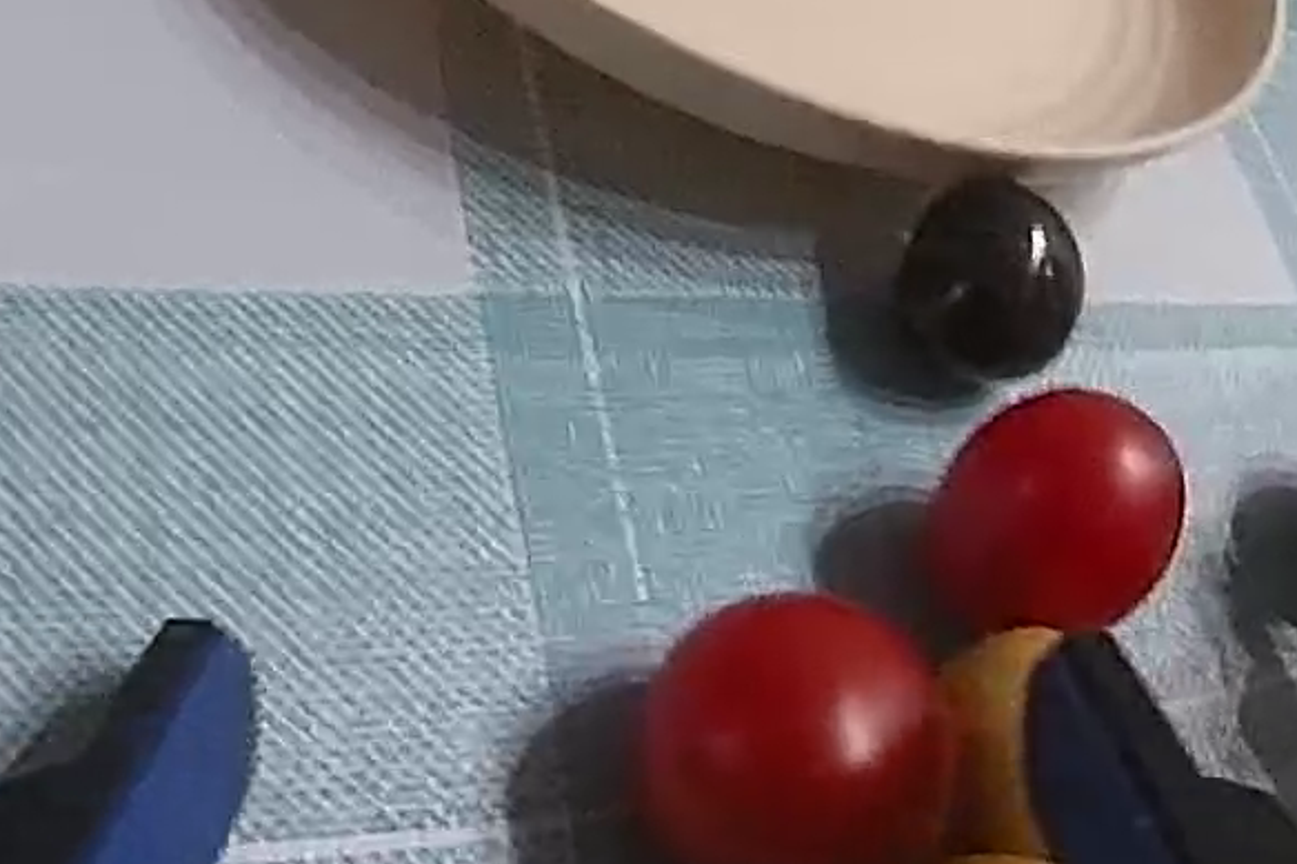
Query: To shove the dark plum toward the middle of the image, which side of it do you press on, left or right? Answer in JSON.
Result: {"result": "right"}
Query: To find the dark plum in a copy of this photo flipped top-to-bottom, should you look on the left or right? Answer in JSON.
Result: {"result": "right"}
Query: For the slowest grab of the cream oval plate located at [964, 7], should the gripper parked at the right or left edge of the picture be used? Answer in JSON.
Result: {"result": "left"}
